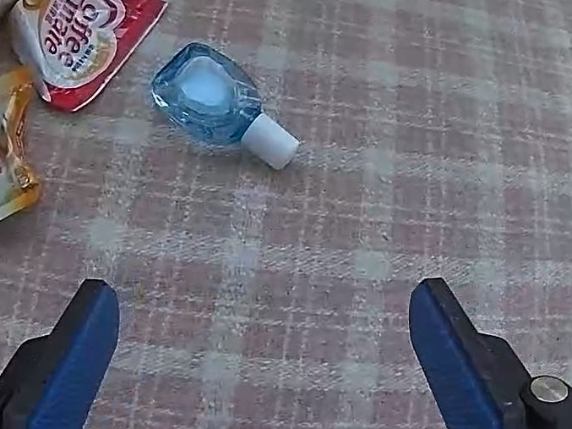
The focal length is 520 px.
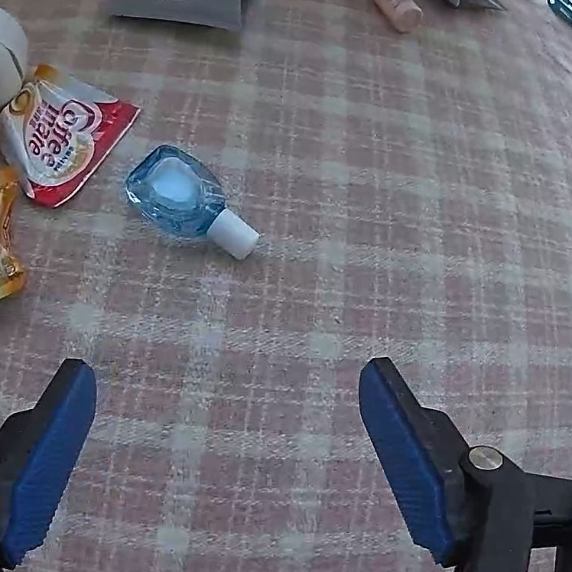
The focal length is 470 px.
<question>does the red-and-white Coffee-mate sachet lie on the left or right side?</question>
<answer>Left</answer>
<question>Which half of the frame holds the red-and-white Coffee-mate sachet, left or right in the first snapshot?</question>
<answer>Left</answer>
